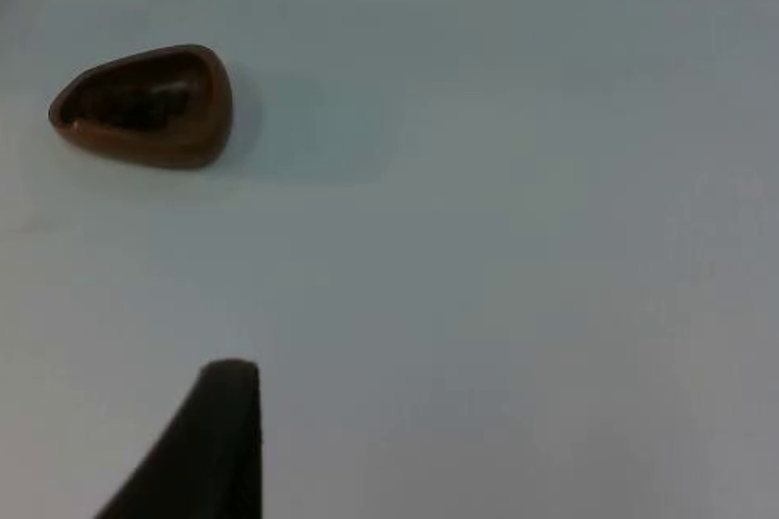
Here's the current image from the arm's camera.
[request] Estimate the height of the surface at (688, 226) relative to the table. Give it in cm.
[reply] 0.0 cm
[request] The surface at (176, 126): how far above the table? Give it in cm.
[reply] 2.2 cm
